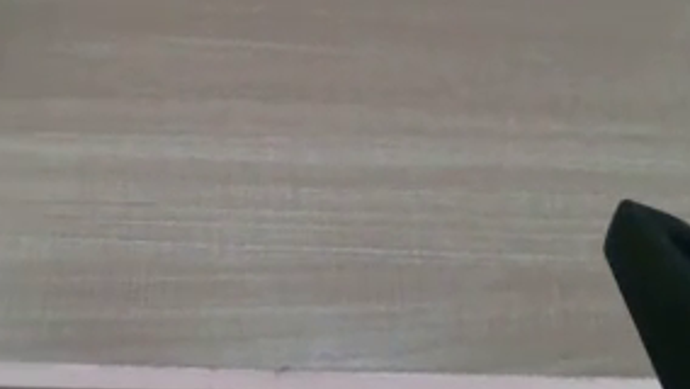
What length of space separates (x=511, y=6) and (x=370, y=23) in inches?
3.53

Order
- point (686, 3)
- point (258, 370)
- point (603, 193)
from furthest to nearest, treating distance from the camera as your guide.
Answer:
point (686, 3) → point (603, 193) → point (258, 370)

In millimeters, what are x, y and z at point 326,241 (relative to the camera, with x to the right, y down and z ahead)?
(-10, 24, 404)

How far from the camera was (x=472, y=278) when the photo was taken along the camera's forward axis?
40.2cm

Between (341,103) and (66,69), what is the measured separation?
16.1 centimetres

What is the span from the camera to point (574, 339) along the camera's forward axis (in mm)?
391

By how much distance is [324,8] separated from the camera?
0.505 metres

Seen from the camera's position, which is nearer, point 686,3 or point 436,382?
point 436,382

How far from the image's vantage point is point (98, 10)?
486 millimetres

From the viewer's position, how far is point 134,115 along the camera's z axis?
0.440 m

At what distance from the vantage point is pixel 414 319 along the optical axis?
1.260 ft

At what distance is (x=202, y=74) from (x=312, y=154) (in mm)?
85

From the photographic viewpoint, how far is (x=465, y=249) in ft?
1.348

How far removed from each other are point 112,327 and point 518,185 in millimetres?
224

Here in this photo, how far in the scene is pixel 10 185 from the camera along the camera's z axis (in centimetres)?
40.3

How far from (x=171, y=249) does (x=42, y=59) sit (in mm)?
157

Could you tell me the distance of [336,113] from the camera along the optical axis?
1.494 feet

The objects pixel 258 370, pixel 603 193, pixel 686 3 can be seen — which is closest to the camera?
pixel 258 370

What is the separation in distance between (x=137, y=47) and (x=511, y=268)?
24.9cm

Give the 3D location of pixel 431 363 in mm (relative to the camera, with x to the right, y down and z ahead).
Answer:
(39, 79, 372)

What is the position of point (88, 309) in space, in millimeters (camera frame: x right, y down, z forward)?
(-123, 55, 364)

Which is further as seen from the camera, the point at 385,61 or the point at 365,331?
the point at 385,61
